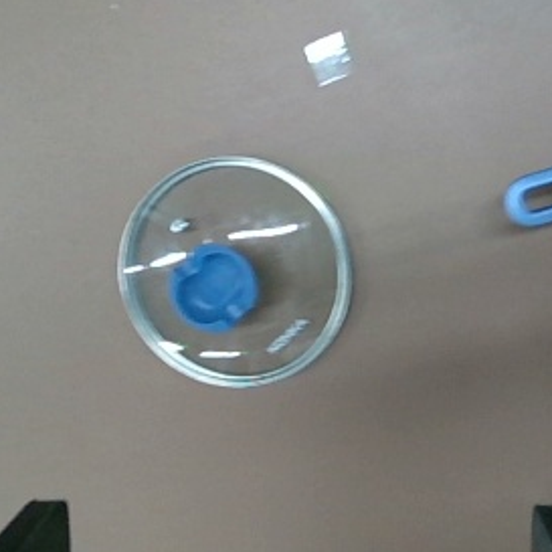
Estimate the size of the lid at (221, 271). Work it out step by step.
Physical size ≈ 17.4 cm
Edge pixels: (120, 271), (350, 271)
Size in the image = 350 − 120 = 230 px
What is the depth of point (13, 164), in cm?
58.7
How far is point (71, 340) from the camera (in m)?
0.60
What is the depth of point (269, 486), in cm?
59.5
